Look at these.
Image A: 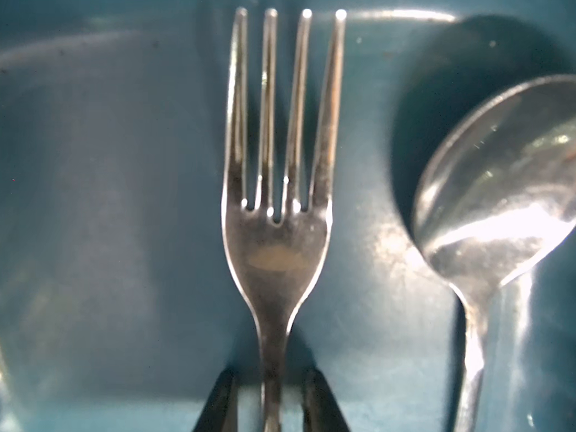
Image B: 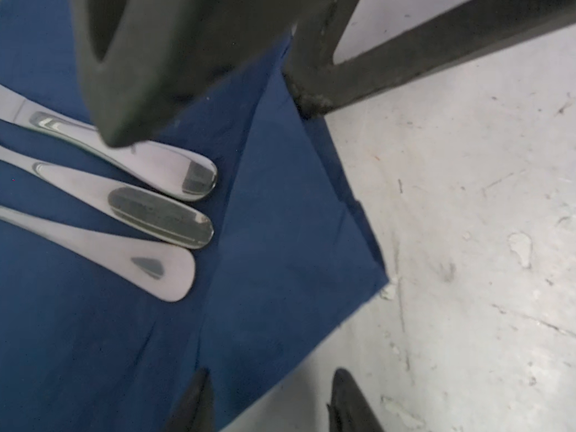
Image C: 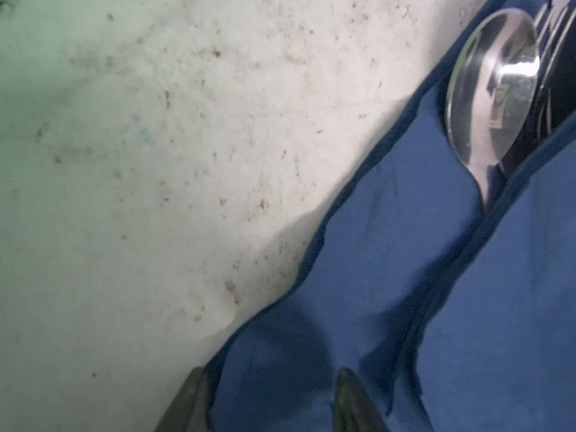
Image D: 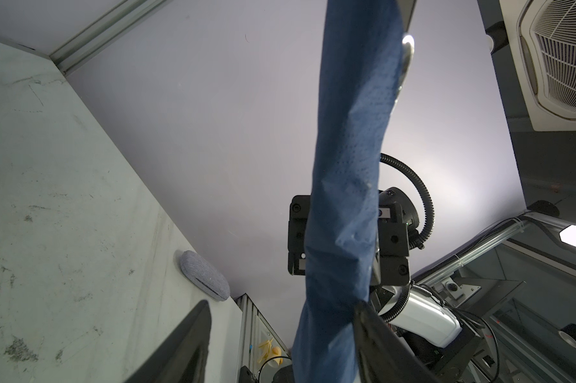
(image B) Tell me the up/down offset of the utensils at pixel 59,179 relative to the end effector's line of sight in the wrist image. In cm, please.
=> 2.3 up
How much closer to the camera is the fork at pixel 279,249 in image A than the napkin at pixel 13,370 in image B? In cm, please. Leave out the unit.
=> 5.3
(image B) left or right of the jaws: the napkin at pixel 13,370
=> left
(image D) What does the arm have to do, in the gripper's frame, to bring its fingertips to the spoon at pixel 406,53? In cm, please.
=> 4.0 right, 9.3 up, 1.9 forward
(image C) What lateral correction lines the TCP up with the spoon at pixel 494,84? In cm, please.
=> 6.7 right
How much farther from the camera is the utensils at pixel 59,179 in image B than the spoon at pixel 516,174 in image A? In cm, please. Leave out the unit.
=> 7.5
